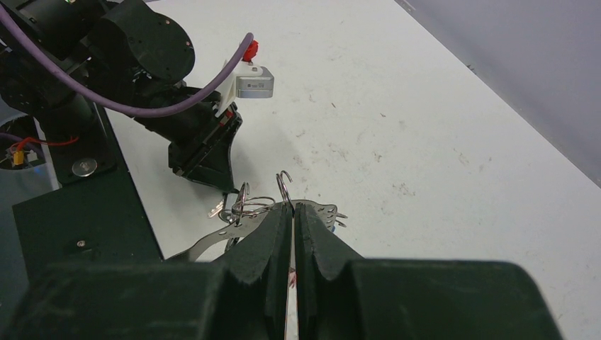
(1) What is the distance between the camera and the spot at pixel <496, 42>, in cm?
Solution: 65 centimetres.
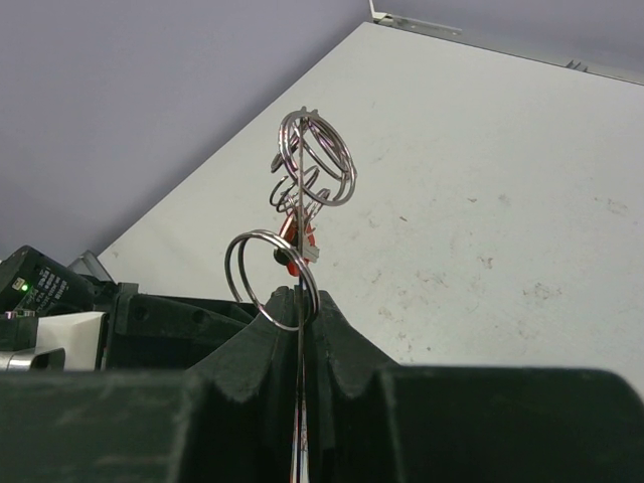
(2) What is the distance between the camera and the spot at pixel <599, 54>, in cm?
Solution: 65 centimetres.
